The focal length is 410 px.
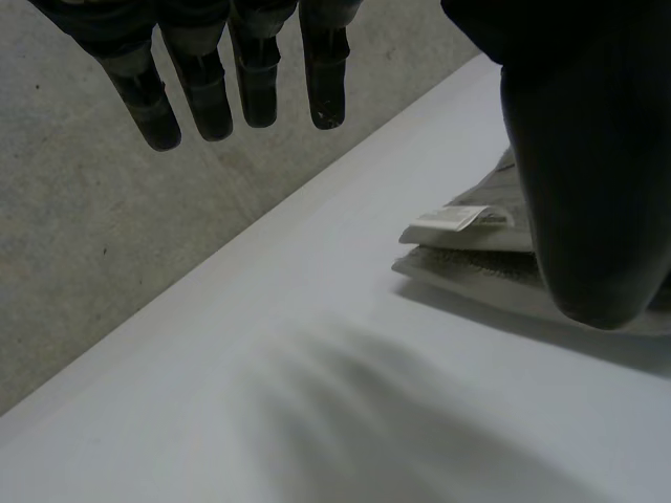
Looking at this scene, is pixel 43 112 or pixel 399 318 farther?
pixel 43 112

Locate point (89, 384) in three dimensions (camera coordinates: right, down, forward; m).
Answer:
(-0.290, 0.152, 0.480)

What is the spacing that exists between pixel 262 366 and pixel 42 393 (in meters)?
0.417

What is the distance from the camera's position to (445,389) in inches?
8.36

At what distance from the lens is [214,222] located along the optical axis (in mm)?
672

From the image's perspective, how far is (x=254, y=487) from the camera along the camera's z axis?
226mm

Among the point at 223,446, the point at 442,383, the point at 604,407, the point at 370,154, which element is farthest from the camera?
the point at 370,154

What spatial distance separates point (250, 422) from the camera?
27.2cm

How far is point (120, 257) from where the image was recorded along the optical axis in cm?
60.7

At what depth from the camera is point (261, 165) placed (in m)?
0.701

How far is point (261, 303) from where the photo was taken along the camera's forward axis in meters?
0.412

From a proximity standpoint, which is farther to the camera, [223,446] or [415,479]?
[223,446]

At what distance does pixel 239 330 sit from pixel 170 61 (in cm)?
44.9

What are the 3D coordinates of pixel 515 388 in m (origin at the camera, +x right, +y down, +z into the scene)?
(0.084, 0.063, 0.192)

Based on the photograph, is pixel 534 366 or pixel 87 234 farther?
pixel 87 234

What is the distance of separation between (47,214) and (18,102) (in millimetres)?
145

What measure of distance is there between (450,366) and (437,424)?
3.5 centimetres

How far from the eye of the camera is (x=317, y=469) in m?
0.213

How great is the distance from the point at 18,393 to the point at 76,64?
0.457 metres

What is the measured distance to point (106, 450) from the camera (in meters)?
0.340

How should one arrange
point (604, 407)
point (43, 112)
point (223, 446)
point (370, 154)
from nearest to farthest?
point (604, 407)
point (223, 446)
point (43, 112)
point (370, 154)

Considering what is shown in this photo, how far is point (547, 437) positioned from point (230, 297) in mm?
369

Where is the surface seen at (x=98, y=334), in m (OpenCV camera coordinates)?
(-0.352, 0.118, 0.604)
